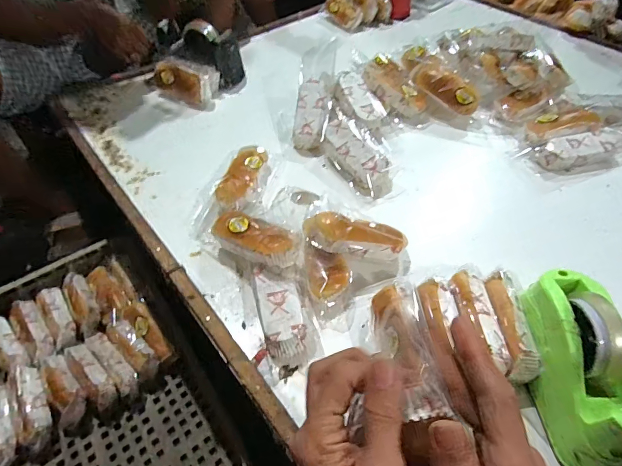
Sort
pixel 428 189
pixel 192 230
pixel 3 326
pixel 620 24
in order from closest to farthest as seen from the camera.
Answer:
1. pixel 192 230
2. pixel 428 189
3. pixel 3 326
4. pixel 620 24

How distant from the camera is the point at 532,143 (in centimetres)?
71.8

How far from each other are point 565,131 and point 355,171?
41.1 centimetres

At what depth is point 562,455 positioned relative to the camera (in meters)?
0.387

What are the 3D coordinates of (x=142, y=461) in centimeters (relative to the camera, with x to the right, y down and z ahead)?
(-28.9, 39.3, 66.7)

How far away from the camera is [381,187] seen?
2.189 ft

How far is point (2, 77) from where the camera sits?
0.833 meters

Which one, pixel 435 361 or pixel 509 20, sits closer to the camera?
pixel 435 361

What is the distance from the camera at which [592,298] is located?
383mm

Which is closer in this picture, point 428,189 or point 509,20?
point 428,189

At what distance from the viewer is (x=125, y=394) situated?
70.2cm

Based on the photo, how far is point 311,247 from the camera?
52.7cm

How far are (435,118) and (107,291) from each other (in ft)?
2.578

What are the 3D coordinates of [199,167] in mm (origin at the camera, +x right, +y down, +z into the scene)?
(-208, -125, 725)

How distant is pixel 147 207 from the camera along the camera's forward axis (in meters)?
0.642

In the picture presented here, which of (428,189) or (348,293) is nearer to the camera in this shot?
(348,293)

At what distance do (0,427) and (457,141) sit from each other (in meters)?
0.968

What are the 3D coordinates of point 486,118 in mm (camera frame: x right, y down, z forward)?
(374, -242, 781)

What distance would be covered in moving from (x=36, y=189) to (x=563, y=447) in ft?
3.888

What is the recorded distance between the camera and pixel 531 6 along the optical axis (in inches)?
45.42

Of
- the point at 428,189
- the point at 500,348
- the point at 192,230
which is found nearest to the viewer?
the point at 500,348

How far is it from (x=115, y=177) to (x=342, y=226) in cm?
44.1

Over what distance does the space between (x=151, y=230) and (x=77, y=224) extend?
0.464 metres
